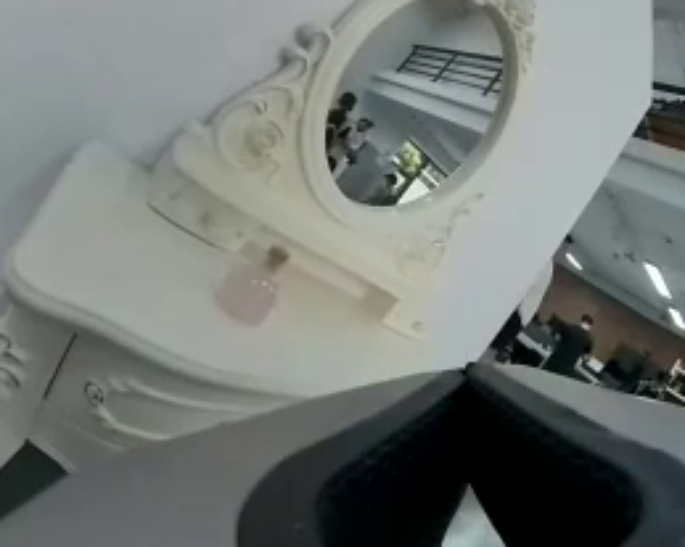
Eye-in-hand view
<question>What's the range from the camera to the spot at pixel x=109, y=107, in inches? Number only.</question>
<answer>26.6</answer>
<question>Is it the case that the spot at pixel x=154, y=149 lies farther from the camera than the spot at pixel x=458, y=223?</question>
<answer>no</answer>
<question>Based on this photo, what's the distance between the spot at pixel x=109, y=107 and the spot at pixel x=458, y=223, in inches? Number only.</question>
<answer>33.2</answer>
